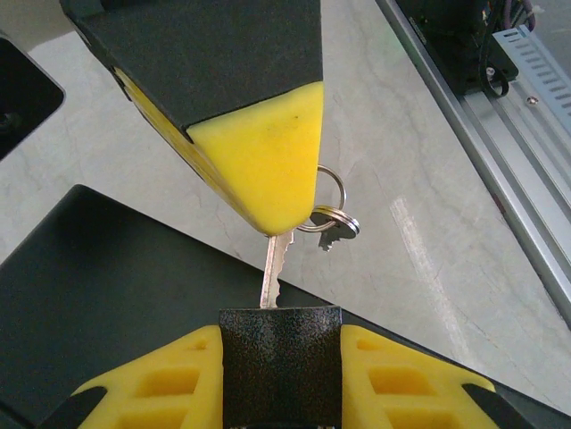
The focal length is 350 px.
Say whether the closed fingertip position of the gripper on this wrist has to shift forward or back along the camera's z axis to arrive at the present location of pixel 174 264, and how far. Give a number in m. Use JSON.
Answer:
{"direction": "forward", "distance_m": 0.036}

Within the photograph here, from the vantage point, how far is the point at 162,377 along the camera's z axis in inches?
2.77

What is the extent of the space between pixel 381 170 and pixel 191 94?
284 millimetres

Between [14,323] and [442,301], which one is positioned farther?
[442,301]

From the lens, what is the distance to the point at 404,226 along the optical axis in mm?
313

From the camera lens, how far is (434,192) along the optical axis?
325mm

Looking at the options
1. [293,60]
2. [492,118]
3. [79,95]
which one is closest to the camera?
[293,60]

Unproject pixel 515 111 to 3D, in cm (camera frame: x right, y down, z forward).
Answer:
(24.1, -10.7, 35.6)

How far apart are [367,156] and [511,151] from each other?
140 millimetres

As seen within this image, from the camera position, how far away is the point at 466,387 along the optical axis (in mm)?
62

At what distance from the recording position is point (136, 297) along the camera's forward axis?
12.4 centimetres

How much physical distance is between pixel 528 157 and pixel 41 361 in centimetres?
40.0

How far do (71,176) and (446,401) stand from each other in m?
0.388

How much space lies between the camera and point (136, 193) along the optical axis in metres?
0.342

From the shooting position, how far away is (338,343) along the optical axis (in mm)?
83

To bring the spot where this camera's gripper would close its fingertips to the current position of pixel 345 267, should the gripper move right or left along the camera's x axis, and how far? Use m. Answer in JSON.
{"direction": "right", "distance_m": 0.055}

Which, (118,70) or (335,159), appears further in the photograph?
(335,159)

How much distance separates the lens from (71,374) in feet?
0.372

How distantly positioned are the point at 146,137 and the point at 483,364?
37.0 cm

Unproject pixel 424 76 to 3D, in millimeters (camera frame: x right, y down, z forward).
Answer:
(159, -154, 385)

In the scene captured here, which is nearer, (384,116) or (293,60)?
(293,60)

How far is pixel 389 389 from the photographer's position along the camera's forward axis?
0.236 ft

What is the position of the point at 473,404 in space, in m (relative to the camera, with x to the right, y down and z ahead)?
(0.032, 0.031, 0.057)

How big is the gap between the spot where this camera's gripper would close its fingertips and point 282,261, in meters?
0.023

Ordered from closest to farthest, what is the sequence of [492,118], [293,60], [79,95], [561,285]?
[293,60] → [561,285] → [492,118] → [79,95]

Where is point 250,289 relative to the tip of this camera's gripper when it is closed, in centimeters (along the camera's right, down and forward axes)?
(-1.2, -0.9, 3.2)

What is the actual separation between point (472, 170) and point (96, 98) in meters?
0.408
